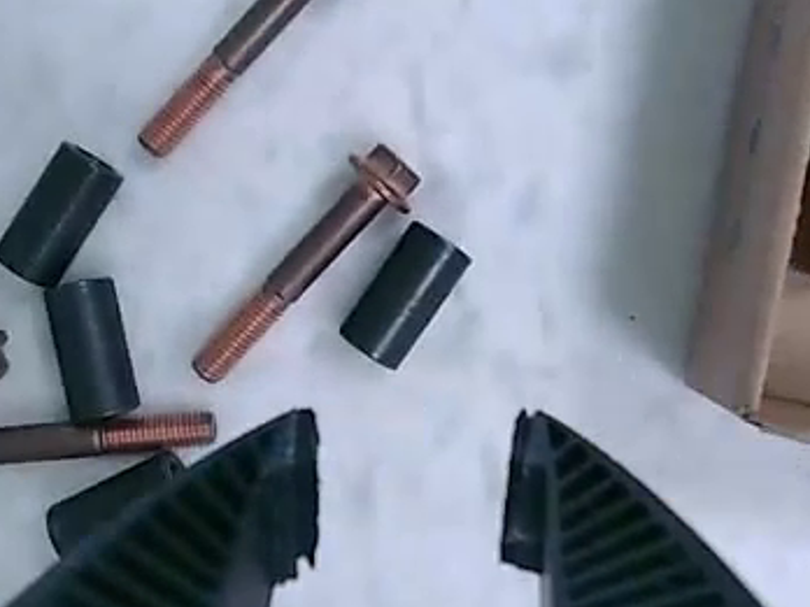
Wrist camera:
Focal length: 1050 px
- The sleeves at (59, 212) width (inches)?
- Around 0.7 in
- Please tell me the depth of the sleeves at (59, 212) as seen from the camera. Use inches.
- Around 10.3 in
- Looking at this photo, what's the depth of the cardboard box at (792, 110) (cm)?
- Around 21.7 cm
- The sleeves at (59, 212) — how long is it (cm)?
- Around 3.6 cm
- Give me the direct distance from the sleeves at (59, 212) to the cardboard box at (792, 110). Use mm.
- Around 172 mm
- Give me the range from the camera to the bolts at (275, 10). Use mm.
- Around 259 mm
